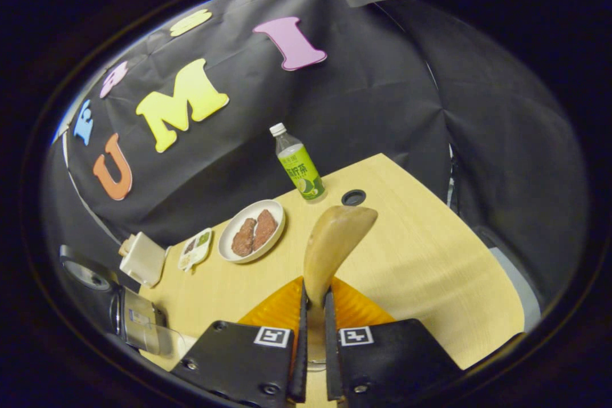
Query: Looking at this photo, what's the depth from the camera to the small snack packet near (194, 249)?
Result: Approximately 49.2 cm.
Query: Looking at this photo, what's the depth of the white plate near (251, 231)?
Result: Approximately 43.8 cm.
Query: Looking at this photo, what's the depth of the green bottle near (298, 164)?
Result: Approximately 37.3 cm.
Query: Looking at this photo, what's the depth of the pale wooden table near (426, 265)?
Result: Approximately 20.7 cm.
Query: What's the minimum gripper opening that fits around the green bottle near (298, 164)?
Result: 6.4 cm
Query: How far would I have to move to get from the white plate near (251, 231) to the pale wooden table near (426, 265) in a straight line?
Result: I'd say 38.8 cm.
